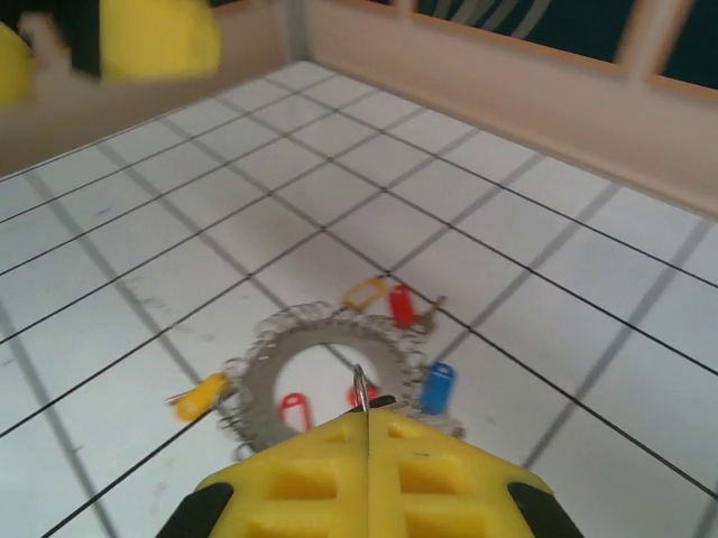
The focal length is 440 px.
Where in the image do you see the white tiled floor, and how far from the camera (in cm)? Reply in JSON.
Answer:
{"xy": [136, 224], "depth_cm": 51.9}

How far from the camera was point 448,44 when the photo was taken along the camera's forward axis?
2.133ft

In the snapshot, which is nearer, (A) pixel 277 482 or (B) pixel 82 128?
(A) pixel 277 482

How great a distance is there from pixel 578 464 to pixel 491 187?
0.33 meters

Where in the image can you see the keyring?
(260, 392)

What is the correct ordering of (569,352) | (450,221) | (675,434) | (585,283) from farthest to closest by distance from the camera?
1. (450,221)
2. (585,283)
3. (569,352)
4. (675,434)

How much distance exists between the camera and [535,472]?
0.31 metres

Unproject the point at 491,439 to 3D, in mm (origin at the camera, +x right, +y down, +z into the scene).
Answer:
(98, 122, 324)

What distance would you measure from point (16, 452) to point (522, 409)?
0.39m

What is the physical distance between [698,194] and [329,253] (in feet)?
1.43

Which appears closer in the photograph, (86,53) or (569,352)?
(86,53)

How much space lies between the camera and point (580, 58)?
528 millimetres

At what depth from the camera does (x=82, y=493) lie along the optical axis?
1.017 feet

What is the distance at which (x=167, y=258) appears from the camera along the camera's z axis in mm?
475

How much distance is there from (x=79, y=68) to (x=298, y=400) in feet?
0.85

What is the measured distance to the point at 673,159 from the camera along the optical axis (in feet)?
1.68

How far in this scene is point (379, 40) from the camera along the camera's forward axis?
742 millimetres

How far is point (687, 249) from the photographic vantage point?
1.472ft

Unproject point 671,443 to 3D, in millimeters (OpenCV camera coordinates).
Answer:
(225, 122, 316)
